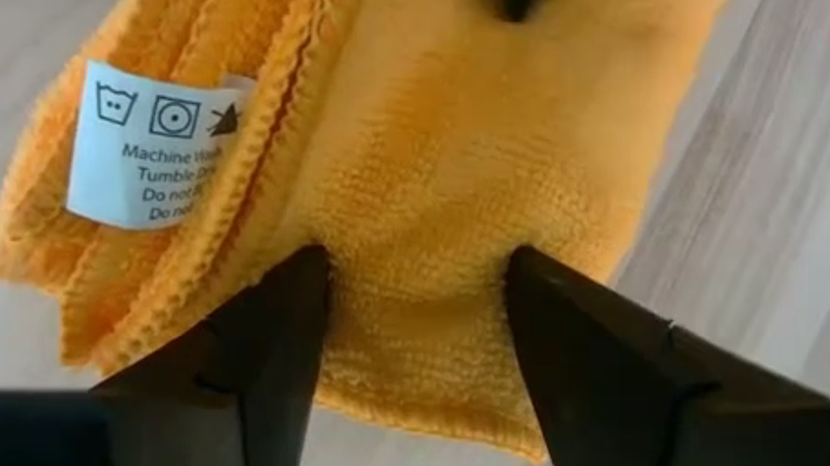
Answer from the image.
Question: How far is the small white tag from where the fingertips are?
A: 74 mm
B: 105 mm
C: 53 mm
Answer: C

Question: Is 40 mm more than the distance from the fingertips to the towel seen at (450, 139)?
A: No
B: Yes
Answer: B

